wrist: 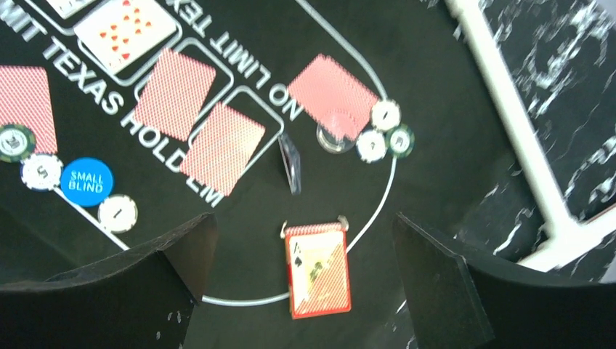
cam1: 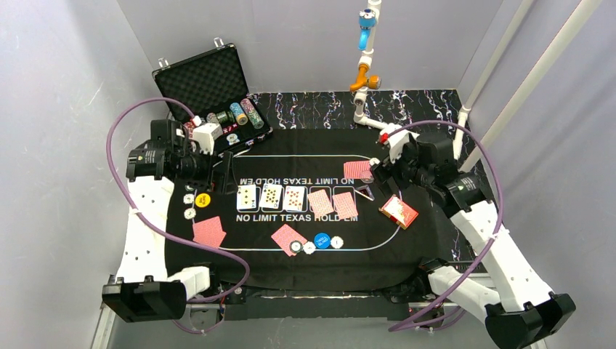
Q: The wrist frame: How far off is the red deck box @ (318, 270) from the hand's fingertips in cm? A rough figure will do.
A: 22 centimetres.
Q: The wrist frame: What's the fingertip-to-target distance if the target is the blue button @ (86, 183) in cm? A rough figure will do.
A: 29 centimetres.
